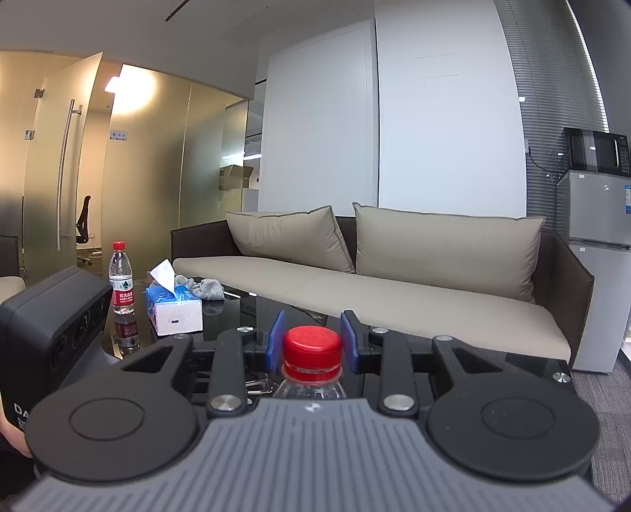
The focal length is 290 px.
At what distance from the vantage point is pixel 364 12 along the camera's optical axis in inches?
76.86

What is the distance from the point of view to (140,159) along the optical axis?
8.341 ft

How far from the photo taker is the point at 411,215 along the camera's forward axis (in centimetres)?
139.4

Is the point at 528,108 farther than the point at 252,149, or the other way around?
the point at 252,149

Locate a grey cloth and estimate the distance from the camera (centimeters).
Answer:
(205, 287), 84.2 centimeters

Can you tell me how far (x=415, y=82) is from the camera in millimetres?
1565

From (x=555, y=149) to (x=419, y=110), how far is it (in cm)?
101.9

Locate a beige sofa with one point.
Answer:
[395,284]

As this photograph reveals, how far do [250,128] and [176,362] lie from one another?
4.02 meters

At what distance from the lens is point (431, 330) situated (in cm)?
78.0

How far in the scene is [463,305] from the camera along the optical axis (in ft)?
3.18

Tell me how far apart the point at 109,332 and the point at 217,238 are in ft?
4.78

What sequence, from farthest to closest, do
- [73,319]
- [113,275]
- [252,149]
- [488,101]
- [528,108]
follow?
[252,149] > [528,108] > [488,101] > [113,275] > [73,319]

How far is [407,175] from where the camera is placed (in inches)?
65.78

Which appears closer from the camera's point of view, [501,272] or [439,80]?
[501,272]

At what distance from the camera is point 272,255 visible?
1.79 meters

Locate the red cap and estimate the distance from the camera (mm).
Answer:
(312, 346), 124 mm

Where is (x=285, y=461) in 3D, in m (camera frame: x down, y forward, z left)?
(0.040, 0.044, 0.005)

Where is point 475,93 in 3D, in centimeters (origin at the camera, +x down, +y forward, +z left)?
(-91.4, 135.1, -94.3)

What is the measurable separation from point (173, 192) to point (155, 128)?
745 millimetres

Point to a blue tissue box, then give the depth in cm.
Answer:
(172,307), 57.8 cm
